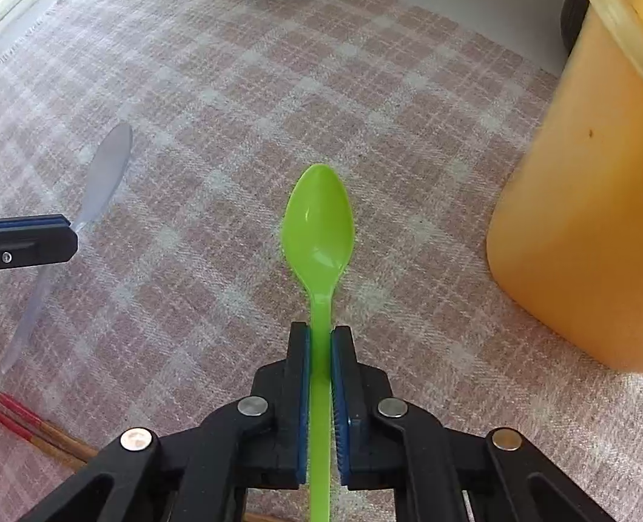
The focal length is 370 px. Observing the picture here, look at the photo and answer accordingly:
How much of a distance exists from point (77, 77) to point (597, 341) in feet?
1.250

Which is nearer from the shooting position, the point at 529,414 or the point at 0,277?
the point at 529,414

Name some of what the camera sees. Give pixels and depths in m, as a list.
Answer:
- green spoon [316,221]: 0.131 m

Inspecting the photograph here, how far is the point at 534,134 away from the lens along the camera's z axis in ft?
0.586

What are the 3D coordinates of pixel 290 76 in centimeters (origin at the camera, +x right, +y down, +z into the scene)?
(-1.8, -11.0, 20.3)

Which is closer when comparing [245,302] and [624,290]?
[624,290]

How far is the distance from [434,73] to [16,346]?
0.309m

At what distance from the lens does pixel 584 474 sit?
12.8 cm

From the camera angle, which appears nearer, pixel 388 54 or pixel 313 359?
pixel 313 359

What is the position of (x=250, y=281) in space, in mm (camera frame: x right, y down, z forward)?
(-33, 10, 171)

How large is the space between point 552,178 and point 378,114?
0.120 m

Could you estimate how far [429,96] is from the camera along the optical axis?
0.624 feet

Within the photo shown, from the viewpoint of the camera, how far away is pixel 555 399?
14.1 cm

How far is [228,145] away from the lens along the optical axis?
19.3cm

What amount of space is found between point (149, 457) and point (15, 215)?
238 millimetres

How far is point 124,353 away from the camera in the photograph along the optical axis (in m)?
0.166

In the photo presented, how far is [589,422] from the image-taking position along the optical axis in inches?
5.32

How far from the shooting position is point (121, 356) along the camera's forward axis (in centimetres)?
16.5
